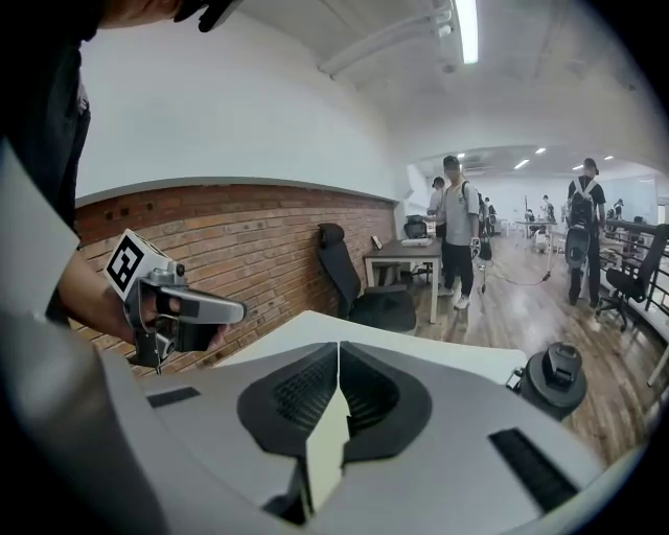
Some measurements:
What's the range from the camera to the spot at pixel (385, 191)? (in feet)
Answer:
6.6 feet
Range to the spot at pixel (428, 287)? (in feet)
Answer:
7.6 feet
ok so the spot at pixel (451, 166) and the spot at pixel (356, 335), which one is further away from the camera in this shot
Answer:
the spot at pixel (451, 166)
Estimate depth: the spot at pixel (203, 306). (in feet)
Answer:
0.4 feet
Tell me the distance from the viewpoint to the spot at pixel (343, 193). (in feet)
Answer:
4.9 feet
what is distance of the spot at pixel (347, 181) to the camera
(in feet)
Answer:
4.3 feet
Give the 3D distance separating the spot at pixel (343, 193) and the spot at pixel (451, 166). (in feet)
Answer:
4.0 feet
